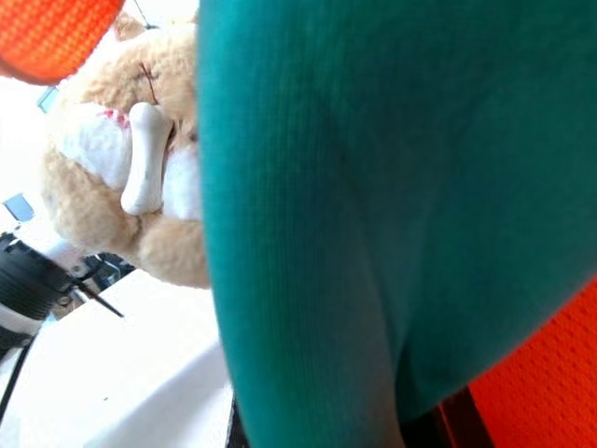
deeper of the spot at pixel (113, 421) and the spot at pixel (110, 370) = the spot at pixel (110, 370)
